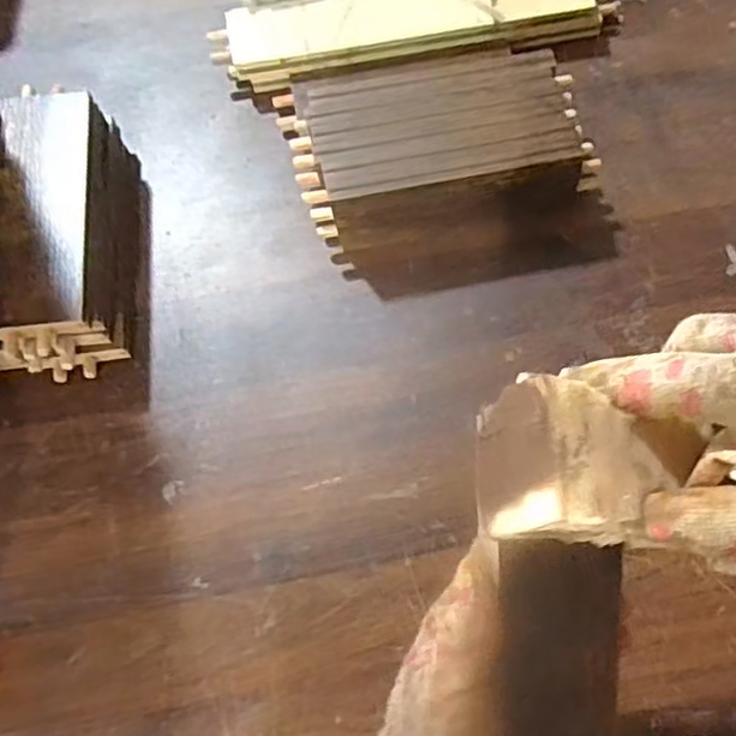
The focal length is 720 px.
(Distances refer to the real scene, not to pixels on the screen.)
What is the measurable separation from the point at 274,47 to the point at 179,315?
21.7cm

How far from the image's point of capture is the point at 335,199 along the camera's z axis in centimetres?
49.4

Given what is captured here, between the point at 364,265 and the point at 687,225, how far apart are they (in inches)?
9.69

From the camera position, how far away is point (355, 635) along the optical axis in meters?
0.449

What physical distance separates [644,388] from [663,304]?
0.314m

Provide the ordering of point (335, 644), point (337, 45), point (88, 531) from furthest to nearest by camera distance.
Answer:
point (337, 45) → point (88, 531) → point (335, 644)

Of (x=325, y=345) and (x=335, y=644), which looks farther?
(x=325, y=345)

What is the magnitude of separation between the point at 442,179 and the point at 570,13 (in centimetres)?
20.4

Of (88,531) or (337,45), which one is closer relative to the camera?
(88,531)

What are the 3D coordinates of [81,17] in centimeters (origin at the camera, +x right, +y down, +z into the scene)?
(-22.5, -28.0, 64.8)

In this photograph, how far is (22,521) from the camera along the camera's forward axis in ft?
1.658

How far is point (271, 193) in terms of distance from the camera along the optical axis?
22.52 inches

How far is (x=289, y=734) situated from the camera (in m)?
0.434

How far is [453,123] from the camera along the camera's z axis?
503 millimetres

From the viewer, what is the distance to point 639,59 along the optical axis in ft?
1.902

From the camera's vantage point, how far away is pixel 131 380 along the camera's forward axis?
1.744 feet

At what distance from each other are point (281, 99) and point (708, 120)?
336mm

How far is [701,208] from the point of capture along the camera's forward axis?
0.533 m

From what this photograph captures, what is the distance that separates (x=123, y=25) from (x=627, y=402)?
1.876 ft

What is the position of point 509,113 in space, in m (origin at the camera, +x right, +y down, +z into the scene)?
(0.100, -0.172, 0.499)

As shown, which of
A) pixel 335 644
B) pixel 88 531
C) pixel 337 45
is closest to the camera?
pixel 335 644

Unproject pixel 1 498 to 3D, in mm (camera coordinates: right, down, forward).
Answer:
(-238, 90, 512)
